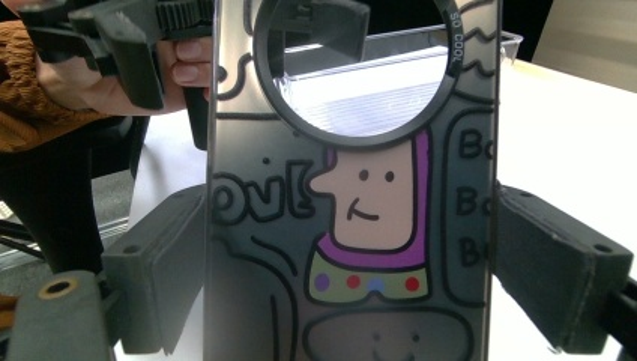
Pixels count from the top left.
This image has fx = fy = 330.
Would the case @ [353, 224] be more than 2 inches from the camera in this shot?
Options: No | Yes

Yes

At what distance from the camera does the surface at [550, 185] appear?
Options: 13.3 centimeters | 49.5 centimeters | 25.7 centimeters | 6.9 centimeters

25.7 centimeters

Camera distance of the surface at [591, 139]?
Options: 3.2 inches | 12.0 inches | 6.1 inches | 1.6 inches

12.0 inches

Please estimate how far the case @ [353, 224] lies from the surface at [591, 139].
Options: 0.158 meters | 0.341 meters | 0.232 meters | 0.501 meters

0.341 meters

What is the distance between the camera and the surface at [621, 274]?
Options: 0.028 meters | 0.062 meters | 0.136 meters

0.062 meters

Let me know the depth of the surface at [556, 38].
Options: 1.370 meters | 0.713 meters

1.370 meters

